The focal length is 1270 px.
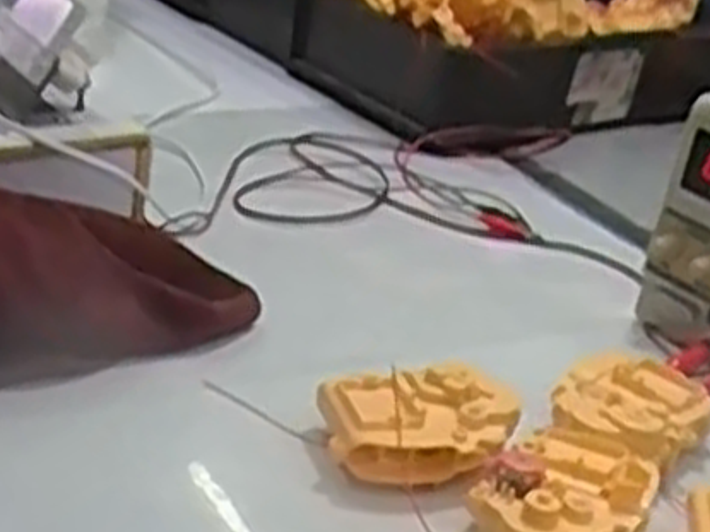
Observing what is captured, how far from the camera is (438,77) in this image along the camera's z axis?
1044mm

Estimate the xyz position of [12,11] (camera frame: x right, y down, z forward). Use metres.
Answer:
(-0.216, -0.160, 0.801)

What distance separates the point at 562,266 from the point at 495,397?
27.0 centimetres

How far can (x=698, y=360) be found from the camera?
0.767 metres

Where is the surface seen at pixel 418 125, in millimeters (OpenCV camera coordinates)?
(49, -112, 1064)

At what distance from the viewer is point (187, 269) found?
2.273 ft

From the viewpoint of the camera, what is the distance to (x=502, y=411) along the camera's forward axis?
0.649m

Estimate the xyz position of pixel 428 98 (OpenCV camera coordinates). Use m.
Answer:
(0.056, -0.132, 1.050)

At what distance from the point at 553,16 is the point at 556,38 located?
0.77 inches

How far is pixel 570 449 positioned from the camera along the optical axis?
0.628m

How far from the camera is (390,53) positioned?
41.45 inches

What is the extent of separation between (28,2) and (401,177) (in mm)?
328

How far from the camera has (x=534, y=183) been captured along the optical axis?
1.048 metres

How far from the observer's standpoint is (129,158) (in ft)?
2.581

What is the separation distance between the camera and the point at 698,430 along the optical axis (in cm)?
68.3
